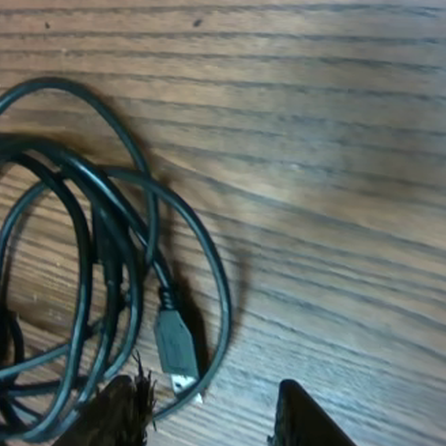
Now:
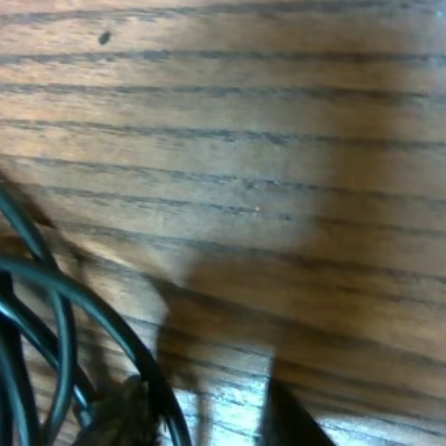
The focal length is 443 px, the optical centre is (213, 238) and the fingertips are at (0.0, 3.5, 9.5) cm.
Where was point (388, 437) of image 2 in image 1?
[363, 293]
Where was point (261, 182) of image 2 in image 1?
[289, 117]
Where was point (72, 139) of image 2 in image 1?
[169, 87]
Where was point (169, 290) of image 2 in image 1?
[224, 189]
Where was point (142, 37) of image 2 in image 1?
[219, 23]
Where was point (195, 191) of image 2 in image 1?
[246, 122]
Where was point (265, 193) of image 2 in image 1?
[291, 123]
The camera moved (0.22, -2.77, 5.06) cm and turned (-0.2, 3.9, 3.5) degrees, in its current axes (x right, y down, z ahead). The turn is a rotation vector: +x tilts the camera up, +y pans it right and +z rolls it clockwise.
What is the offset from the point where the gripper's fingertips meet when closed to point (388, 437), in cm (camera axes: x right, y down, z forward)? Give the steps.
In image 1: (363, 293)
Lens distortion: small
Corrected for the turn = (363, 293) rotated by (0.2, -3.9, -3.5) degrees = (333, 282)
Parallax in y = 282 − 437 = -155 px
Pixels from centre = 282 − 238 = 44 px
Depth = (focal length × move down − pixels from centre × move ahead) / parallax = (443 × (-2.77) − 44 × 5.06) / (-155) = (-1227.11 − 222.64) / (-155) = -1449.75 / (-155) = 9.4 cm
Right of the camera = (x − centre x) × depth / focal length = (388 − 213) × 9.4 / 443 = 3.7 cm
Down from the camera = (y − centre y) × depth / focal length = (437 − 238) × 9.4 / 443 = 4.2 cm
From the fingertips = (right, down, depth) − fingertips = (3.7, 4.2, 9.4) − (0.0, 3.5, 9.5) = (3.7, 0.7, -0.1) cm
Between the fingers? maybe
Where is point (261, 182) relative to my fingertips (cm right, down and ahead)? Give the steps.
In image 1: (289, 117)
Lens distortion: small
Corrected for the turn = (289, 117) rotated by (0.2, -3.9, -3.5) degrees = (251, 113)
Parallax in y = 113 − 182 = -69 px
Pixels from centre = 113 − 238 = -125 px
Depth = (focal length × move down − pixels from centre × move ahead) / parallax = (443 × (-2.77) − (-125) × 5.06) / (-69) = (-1227.11 − (-632.5)) / (-69) = -594.61 / (-69) = 8.6 cm
Right of the camera = (x − centre x) × depth / focal length = (261 − 213) × 8.6 / 443 = 0.9 cm
Down from the camera = (y − centre y) × depth / focal length = (182 − 238) × 8.6 / 443 = -1.1 cm
From the fingertips = (right, down, depth) − fingertips = (0.9, -1.1, 8.6) − (0.0, 3.5, 9.5) = (0.9, -4.6, -0.9) cm
Between the fingers? no
